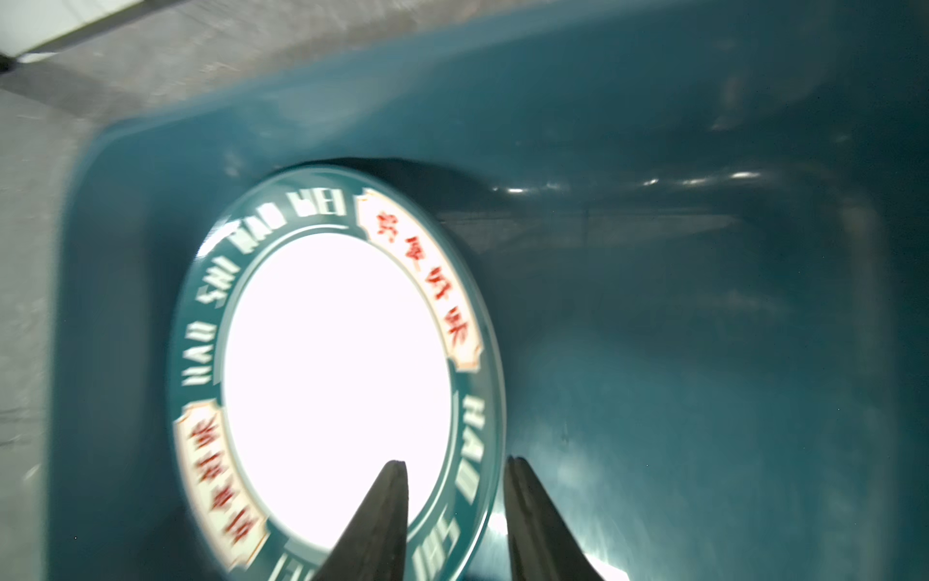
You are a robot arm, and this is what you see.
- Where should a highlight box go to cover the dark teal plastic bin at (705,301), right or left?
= right
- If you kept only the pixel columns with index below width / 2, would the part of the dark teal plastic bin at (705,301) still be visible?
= no
